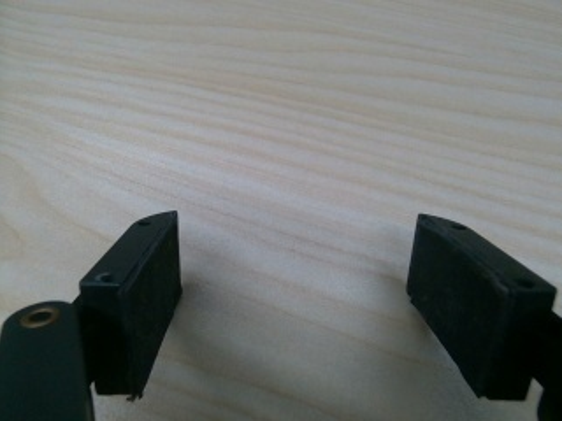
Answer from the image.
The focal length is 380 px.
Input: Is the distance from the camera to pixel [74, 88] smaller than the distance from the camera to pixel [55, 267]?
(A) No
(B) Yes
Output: A
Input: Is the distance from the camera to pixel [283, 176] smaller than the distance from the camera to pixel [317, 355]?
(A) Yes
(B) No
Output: B
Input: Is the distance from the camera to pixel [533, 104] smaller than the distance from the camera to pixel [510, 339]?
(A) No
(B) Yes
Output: A
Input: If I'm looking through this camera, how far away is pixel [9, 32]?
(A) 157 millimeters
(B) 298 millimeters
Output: A
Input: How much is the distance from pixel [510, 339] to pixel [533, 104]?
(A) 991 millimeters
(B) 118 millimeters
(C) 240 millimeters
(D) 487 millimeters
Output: B
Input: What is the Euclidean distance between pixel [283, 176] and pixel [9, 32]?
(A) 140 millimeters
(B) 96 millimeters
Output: A
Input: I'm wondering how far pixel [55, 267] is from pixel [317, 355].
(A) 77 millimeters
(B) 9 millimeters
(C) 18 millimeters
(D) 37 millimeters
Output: A
